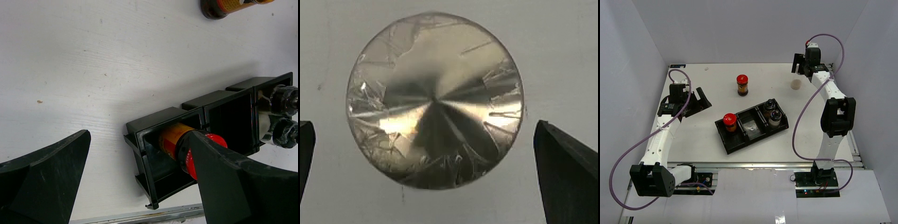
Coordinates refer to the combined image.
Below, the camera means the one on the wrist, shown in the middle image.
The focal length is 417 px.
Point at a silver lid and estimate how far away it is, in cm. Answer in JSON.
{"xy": [435, 100], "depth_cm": 15.8}
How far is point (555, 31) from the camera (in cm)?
31.5
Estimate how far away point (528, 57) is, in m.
0.314
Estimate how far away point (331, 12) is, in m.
0.321
